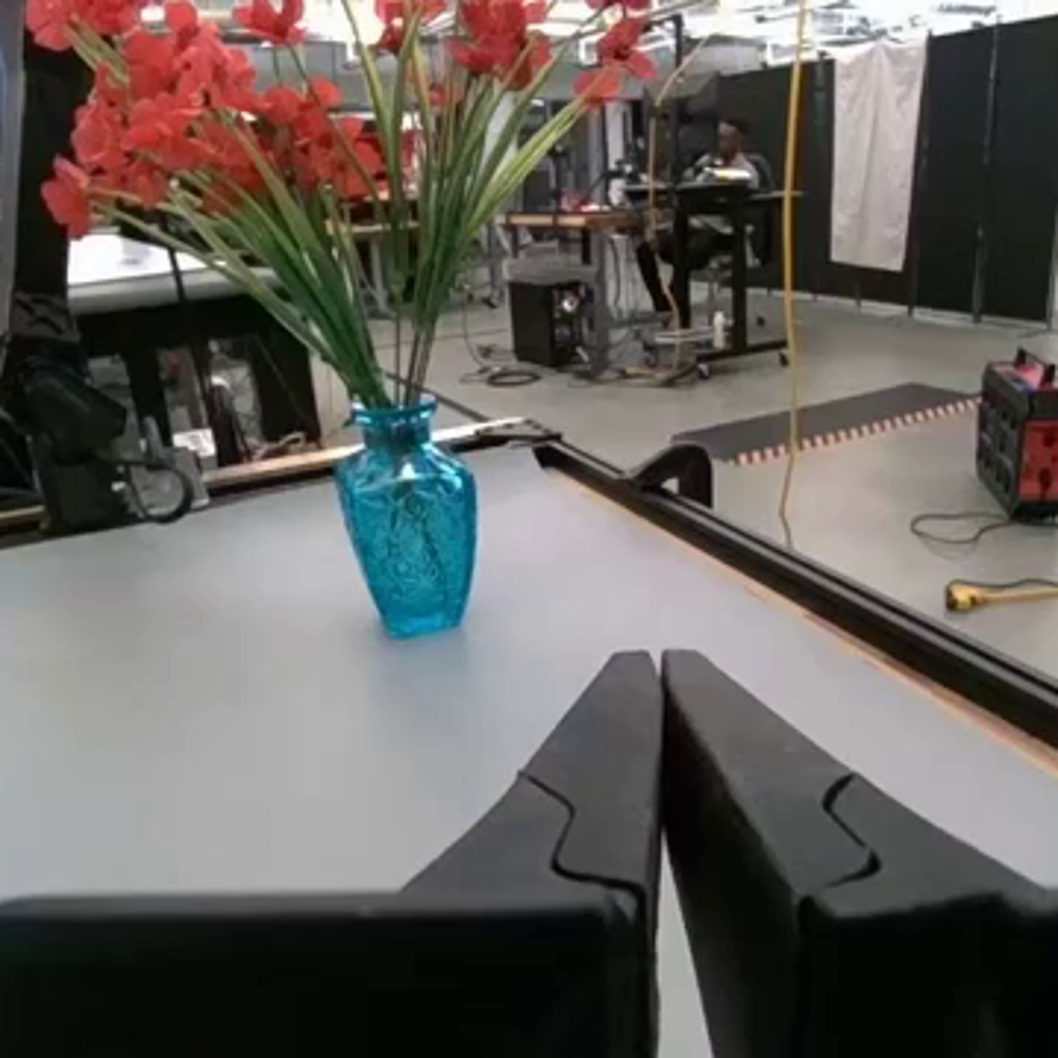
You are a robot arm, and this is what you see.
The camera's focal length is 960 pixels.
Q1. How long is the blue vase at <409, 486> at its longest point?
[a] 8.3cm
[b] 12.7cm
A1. b

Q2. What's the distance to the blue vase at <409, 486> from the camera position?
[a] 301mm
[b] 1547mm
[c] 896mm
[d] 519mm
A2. d

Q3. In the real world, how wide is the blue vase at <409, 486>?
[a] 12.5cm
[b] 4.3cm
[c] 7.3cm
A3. c

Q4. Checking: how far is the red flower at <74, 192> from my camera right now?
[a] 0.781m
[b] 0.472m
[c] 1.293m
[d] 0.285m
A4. b

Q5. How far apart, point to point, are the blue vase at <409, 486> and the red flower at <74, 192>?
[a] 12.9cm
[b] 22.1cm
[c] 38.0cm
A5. b

